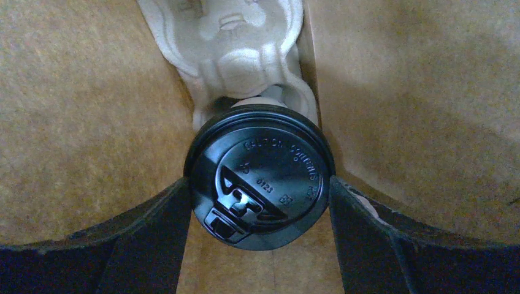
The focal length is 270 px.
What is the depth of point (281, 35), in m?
0.19
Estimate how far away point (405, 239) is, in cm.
6.6
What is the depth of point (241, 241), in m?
0.15
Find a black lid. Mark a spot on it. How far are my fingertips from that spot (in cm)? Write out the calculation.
Where the fingertips would meet: at (260, 181), depth ≈ 14.9 cm
Black lid: at (259, 166), depth ≈ 14.2 cm
Ahead = object depth − fingertip depth = 14.2 − 14.9 = -0.7 cm
Right of the fingertips ≈ -0.1 cm
Down from the fingertips ≈ -0.8 cm
Distance = √(ahead² + right² + down²) = √((-0.7)² + (-0.1)² + (-0.8)²) = 1.1 cm
